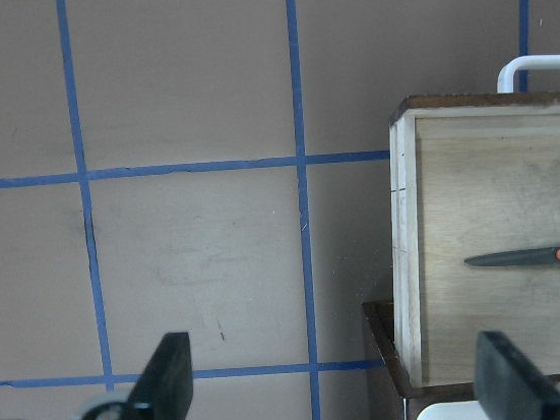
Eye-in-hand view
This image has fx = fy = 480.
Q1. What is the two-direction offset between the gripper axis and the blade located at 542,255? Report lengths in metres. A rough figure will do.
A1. right 0.19 / down 0.04

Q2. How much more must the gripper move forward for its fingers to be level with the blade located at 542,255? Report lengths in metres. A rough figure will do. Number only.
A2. 0.24

